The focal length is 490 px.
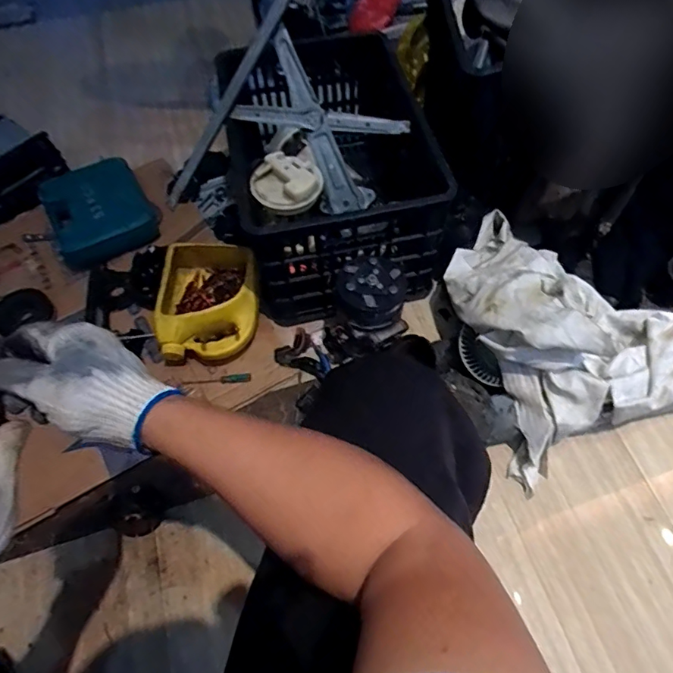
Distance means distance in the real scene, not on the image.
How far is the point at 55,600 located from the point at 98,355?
59.8 centimetres

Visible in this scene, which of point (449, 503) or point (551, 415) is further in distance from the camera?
point (551, 415)

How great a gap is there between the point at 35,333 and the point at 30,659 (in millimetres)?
611

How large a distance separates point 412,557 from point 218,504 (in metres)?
0.60

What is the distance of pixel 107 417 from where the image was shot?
1.175 feet

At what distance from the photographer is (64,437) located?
2.750 feet

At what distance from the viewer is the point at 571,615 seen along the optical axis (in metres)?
0.71

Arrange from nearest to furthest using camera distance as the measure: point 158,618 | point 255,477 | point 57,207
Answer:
point 255,477 → point 158,618 → point 57,207

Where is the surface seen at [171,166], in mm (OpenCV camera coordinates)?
(-388, -403, 1182)

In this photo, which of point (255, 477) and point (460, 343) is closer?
point (255, 477)

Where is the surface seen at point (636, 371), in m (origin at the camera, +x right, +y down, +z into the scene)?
(0.481, 0.057, 0.757)

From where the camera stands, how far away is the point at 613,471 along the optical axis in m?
0.81

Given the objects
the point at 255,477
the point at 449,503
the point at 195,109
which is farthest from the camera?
the point at 195,109

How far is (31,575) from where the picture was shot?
2.521 feet

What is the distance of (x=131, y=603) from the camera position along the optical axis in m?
0.74

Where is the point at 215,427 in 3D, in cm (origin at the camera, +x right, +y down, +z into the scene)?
(-8.5, 6.5, 35.3)

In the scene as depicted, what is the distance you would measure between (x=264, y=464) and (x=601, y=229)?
89.2 cm

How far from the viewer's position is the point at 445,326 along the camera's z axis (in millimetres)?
985

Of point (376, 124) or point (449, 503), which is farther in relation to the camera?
point (376, 124)

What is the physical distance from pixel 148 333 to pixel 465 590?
0.81 metres

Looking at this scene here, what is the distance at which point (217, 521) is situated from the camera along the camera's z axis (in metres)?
0.81

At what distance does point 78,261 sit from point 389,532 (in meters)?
0.92

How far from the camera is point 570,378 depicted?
73.6cm
